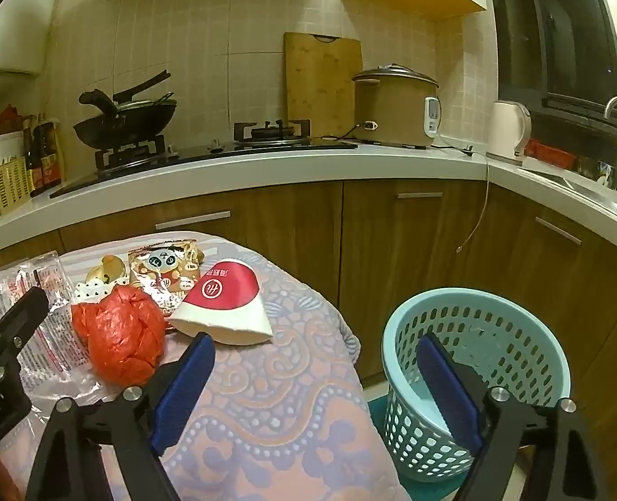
Is the table near x=297, y=422 nearer to the camera than the spot at pixel x=456, y=461, or the other way round? Answer in a sentence. Of the spot at pixel x=456, y=461 and the table near x=297, y=422, nearest the camera position is the table near x=297, y=422.
How far off is the blue perforated basket near x=498, y=328 from the table near x=297, y=422? Answer in a sentence. The straight-line distance between the table near x=297, y=422 and the blue perforated basket near x=498, y=328 is 366 millimeters.
How much distance lies between the spot at pixel x=258, y=303 and the red plastic bag near x=118, y=337, point to point? Answer in a sentence. The spot at pixel x=258, y=303 and the red plastic bag near x=118, y=337 sit about 127 millimeters from each other.
Kindly provide the distance between the spot at pixel x=375, y=174 and the spot at pixel x=416, y=233. Answer in a sentence. The 3D distance between the spot at pixel x=375, y=174 and the spot at pixel x=416, y=233 comes to 213 millimeters.
Estimate the true distance between the spot at pixel x=92, y=281 and the spot at pixel x=374, y=251. Answer in a sentence. Taking depth into account, the spot at pixel x=92, y=281 and the spot at pixel x=374, y=251 are 567 millimeters apart.
The red plastic bag near x=118, y=337 is how far from the camera? Answer in a sentence. The camera is separated from the red plastic bag near x=118, y=337 by 167 millimeters.
I'd like the distance from the camera to the spot at pixel x=142, y=334. Answer in a sentence. From the lens, the spot at pixel x=142, y=334 is about 186 millimeters away.
